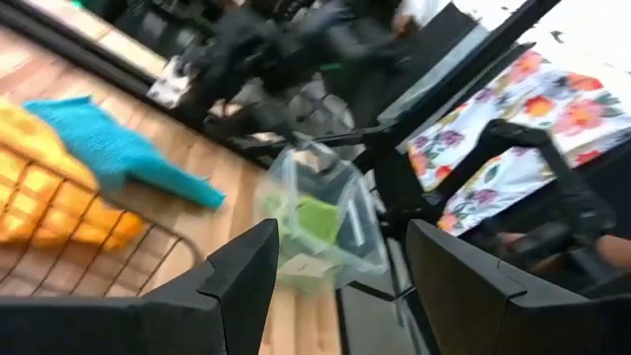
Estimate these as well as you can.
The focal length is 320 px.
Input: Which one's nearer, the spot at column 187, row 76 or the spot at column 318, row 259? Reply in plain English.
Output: For the spot at column 187, row 76 versus the spot at column 318, row 259, closer to the camera is the spot at column 318, row 259.
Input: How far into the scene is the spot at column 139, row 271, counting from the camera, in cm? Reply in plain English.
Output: The picture puts the spot at column 139, row 271 at a depth of 39.6 centimetres.
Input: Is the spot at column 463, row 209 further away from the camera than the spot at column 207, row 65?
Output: Yep
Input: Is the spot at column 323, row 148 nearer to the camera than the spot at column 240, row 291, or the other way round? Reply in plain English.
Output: In this photo, of the spot at column 240, row 291 and the spot at column 323, row 148, the one closer to the camera is the spot at column 240, row 291.
